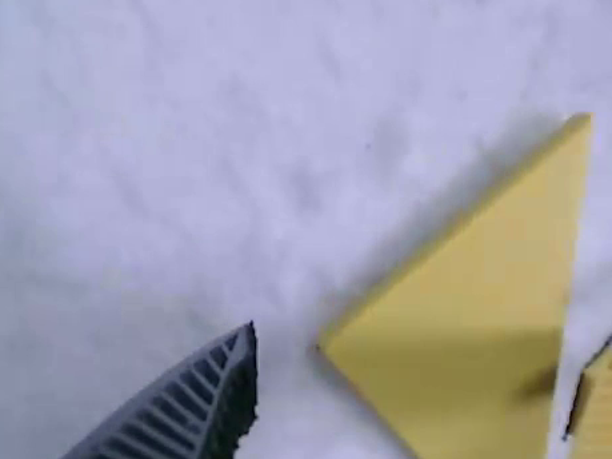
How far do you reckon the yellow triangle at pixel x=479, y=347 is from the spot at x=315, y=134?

about 5.4 centimeters

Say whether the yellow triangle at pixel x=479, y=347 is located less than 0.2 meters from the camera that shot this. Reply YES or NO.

YES

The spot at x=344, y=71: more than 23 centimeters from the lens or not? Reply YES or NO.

NO

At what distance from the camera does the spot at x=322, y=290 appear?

about 12.8 centimeters

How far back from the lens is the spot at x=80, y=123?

about 12.3 centimeters

